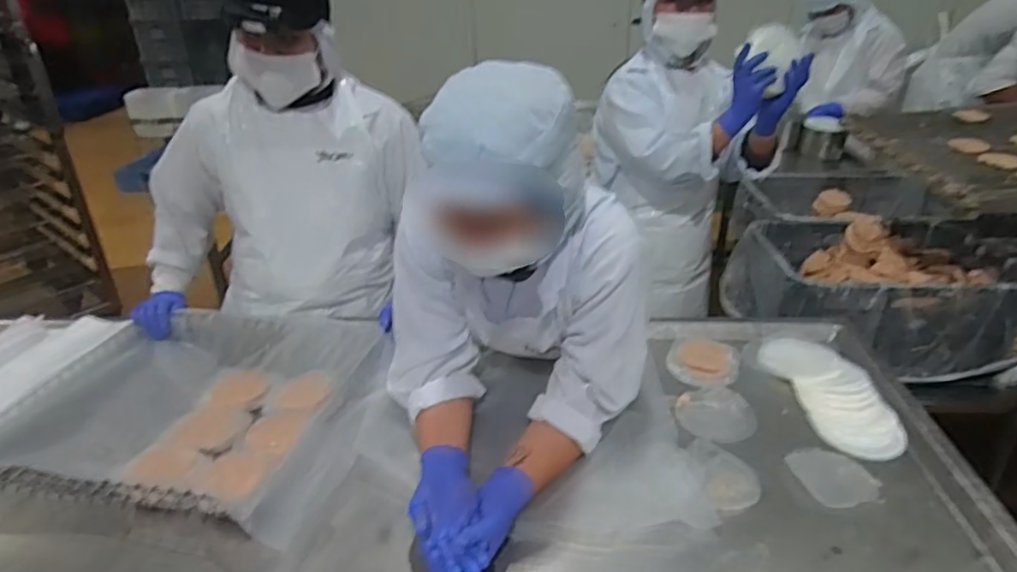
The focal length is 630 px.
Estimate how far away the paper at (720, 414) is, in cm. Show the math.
Opposite edges: (674, 415), (755, 415)
True size ≈ 13.0 cm
Apparent size = 755 - 674 = 81 px
Distance = focal length · true size / apparent size = 630 · 13.0 / 81 = 101.1 cm
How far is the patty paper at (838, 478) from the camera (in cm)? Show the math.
Opposite edges: (784, 458), (878, 499)
True size ≈ 14.7 cm
Apparent size = √((878 - 784)² + (499 - 458)²) = 103 px
Distance = focal length · true size / apparent size = 630 · 14.7 / 103 = 89.9 cm
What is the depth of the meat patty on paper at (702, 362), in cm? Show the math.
Opposite edges: (665, 362), (739, 362)
True size ≈ 13.4 cm
Apparent size = 739 - 665 = 74 px
Distance = focal length · true size / apparent size = 630 · 13.4 / 74 = 114.1 cm
